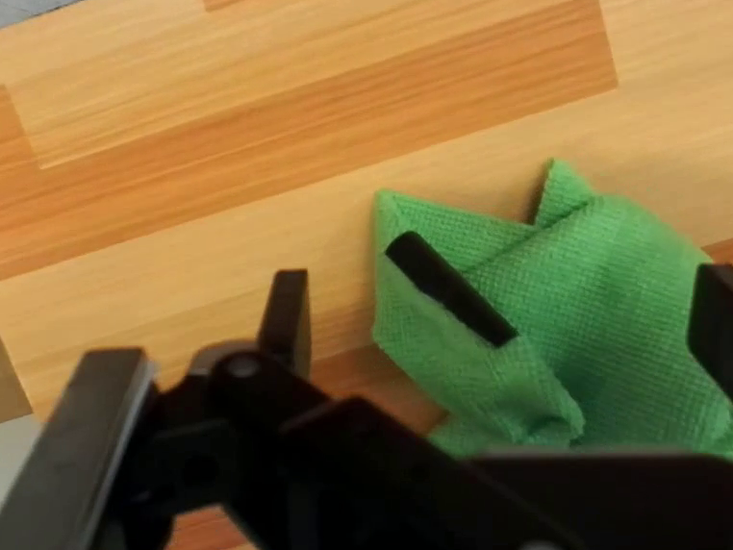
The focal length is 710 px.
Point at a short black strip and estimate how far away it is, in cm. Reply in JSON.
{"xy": [450, 289], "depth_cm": 20.8}
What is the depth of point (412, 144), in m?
0.23
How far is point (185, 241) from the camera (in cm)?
23.9
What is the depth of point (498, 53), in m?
0.22
